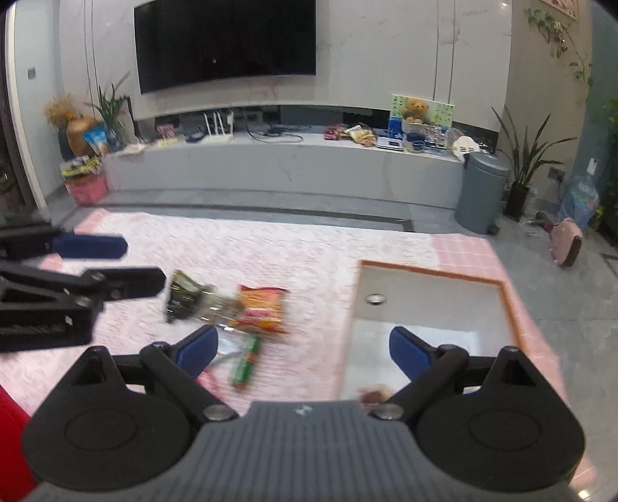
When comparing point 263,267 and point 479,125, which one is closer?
point 263,267

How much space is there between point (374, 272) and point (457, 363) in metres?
0.301

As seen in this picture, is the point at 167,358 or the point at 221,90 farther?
the point at 221,90

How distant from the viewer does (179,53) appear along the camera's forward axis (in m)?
1.332

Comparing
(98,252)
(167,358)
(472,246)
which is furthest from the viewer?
(472,246)

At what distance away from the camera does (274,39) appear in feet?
4.140

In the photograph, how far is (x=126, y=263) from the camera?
1.826ft

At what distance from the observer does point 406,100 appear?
4.721 feet

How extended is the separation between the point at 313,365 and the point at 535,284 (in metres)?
1.307

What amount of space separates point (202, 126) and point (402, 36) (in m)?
1.400

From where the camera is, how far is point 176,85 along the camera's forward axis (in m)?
1.480

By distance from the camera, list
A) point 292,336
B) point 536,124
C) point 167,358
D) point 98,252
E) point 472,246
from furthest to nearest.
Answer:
point 536,124, point 472,246, point 292,336, point 98,252, point 167,358

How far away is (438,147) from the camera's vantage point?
1463 mm

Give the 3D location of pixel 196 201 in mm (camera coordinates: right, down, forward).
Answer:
(-669, -361, 1670)

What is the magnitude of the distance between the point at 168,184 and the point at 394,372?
6.204ft

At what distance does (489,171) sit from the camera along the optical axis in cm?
117.9

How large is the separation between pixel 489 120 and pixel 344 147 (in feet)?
3.270

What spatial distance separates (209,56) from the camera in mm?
1349

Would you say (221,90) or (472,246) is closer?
(472,246)

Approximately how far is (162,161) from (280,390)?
1.809 metres

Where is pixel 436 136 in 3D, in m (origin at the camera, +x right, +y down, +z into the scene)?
(0.764, -0.718, 1.450)

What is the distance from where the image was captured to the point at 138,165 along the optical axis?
5.607 feet

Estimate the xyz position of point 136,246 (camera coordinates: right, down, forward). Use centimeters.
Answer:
(-40.0, -3.2, 60.3)
